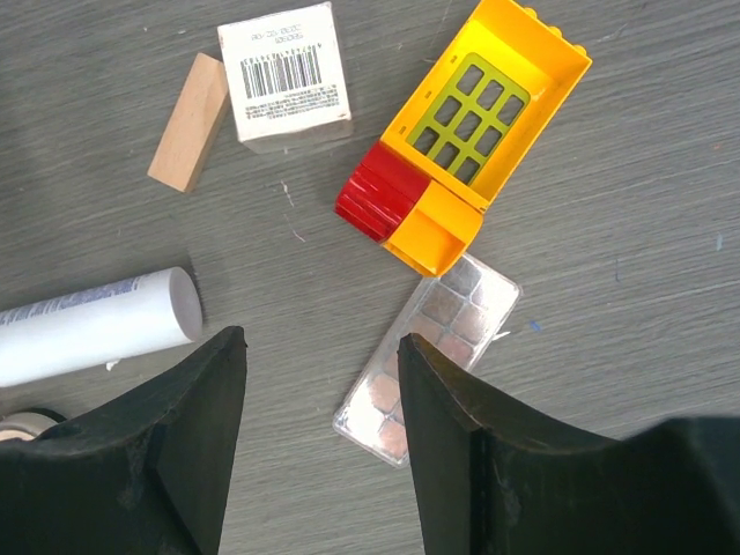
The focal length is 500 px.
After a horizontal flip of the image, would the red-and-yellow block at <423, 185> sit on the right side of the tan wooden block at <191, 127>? no
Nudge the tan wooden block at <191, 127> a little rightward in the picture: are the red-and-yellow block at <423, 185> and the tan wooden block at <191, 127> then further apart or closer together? closer together
